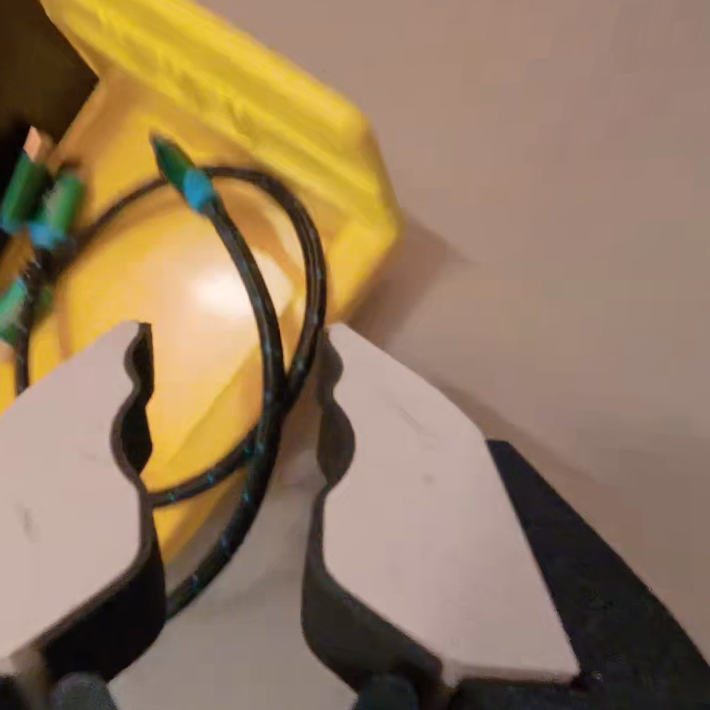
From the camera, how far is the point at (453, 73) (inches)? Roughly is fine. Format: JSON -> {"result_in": 9}
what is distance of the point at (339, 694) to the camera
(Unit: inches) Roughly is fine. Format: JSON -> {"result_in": 9}
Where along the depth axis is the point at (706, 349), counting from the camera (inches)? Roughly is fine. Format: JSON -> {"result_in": 9}
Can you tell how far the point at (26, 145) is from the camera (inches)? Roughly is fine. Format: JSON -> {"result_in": 9}
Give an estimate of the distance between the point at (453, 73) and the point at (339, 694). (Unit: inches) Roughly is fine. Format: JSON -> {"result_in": 10}
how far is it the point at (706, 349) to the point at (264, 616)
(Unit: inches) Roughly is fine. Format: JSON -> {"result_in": 7}
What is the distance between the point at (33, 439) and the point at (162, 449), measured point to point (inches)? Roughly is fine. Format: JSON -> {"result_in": 6}
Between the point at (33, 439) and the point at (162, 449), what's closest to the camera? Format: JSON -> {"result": "point at (33, 439)"}
